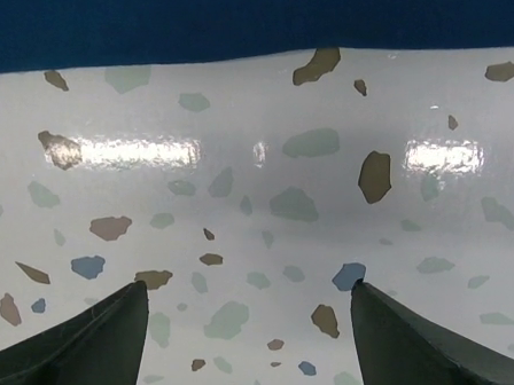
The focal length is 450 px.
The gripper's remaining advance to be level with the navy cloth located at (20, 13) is 8.2 cm.
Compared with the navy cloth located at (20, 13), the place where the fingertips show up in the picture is lower.
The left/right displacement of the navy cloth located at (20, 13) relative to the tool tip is 8.2 cm left.
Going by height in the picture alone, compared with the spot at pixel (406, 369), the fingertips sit higher.
